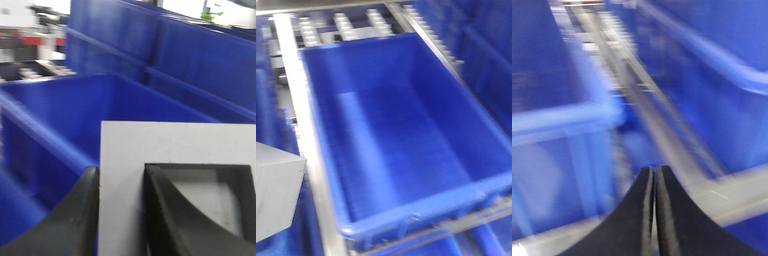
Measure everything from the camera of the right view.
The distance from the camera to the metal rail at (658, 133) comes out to 49.0 cm.
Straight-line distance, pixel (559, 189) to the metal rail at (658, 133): 23.4 cm.
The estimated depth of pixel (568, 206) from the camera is 32.1 cm.
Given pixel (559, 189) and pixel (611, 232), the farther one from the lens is pixel (559, 189).
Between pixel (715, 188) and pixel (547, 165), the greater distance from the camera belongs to pixel (715, 188).
